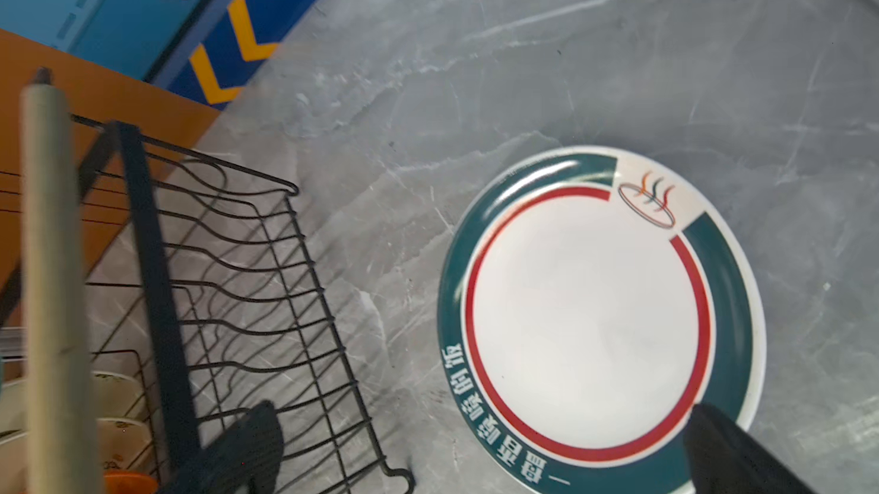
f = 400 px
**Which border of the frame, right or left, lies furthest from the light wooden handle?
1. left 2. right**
2

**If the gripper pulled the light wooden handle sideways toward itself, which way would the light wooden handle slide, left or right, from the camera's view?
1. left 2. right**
2

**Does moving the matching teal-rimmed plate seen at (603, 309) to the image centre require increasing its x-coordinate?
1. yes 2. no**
2

